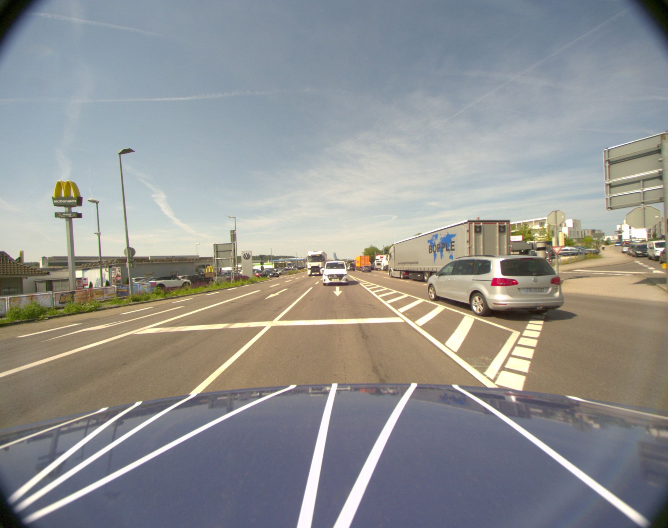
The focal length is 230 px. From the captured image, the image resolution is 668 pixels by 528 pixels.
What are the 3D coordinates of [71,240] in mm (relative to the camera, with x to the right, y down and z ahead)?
(-32736, -3233, 29106)

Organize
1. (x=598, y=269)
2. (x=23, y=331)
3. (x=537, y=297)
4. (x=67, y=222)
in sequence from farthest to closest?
(x=67, y=222)
(x=598, y=269)
(x=23, y=331)
(x=537, y=297)

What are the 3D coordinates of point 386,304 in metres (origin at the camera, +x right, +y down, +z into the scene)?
(2.06, 1.53, 9.40)

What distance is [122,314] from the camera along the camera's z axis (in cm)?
1031

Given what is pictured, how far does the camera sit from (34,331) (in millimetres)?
8012

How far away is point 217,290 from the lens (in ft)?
61.1

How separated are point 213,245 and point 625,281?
1213 inches

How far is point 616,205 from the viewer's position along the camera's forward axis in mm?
10300

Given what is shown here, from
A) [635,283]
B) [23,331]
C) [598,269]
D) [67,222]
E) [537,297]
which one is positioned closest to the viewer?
[537,297]

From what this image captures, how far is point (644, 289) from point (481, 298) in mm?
10935

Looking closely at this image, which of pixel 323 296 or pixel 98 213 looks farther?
pixel 98 213

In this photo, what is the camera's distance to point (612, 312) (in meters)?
7.28

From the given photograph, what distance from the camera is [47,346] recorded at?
19.8 feet

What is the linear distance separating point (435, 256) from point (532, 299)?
12829mm

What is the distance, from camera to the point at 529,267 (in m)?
5.21

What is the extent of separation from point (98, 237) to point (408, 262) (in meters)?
26.1

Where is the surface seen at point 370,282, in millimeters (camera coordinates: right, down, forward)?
(3122, 1446, 20987)

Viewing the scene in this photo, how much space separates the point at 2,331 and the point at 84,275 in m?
43.9

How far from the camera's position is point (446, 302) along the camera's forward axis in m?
8.51

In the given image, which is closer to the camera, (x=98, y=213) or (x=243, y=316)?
(x=243, y=316)

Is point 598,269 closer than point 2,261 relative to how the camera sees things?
No

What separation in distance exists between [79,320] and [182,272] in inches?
1162

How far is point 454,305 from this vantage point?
894 cm
